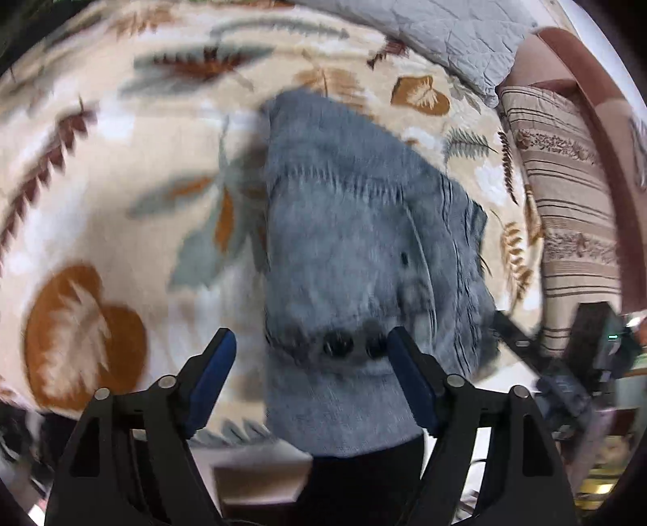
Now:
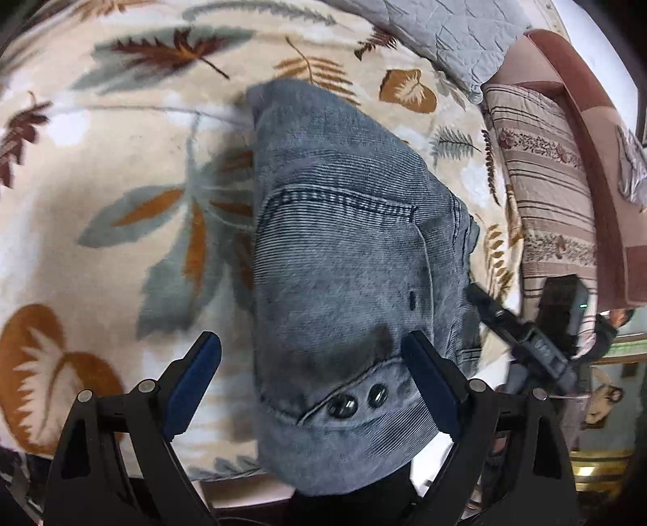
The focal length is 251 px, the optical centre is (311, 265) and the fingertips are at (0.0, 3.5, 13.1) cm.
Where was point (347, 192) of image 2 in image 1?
[337, 171]
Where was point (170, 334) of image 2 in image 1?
[196, 291]
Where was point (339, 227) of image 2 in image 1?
[331, 201]
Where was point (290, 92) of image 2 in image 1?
[294, 98]
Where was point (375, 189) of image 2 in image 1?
[363, 170]
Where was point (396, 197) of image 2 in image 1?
[383, 176]
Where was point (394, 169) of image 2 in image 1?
[383, 155]
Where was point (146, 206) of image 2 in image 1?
[183, 189]
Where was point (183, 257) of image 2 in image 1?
[213, 230]
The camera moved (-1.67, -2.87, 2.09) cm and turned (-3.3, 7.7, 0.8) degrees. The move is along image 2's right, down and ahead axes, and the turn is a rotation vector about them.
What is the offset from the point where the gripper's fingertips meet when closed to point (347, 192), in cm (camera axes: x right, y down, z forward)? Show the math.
Same point in image 1: (337, 171)
Lens distortion: too large to triangulate
Estimated depth ≈ 11.3 cm
Right of the camera = (x - centre x) × depth / focal length = (347 - 311) × 11.3 / 251 = 1.6 cm
Down from the camera = (y - centre y) × depth / focal length = (192 - 265) × 11.3 / 251 = -3.3 cm
From the fingertips = (right, down, depth) - fingertips = (1.6, -3.3, 11.3) - (0.0, 3.5, 13.1) = (1.6, -6.8, -1.8) cm
Is that point where the fingertips would close? no
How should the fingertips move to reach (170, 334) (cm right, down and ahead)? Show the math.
Same point in image 1: (196, 291)
Lens distortion: too large to triangulate
Estimated depth ≈ 12.3 cm
Right of the camera ≈ -8.0 cm
Down from the camera ≈ 3.9 cm
From the fingertips = (right, down, depth) - fingertips = (-8.0, 3.9, 12.3) - (0.0, 3.5, 13.1) = (-8.0, 0.4, -0.8) cm
Is that point where the fingertips would close? no
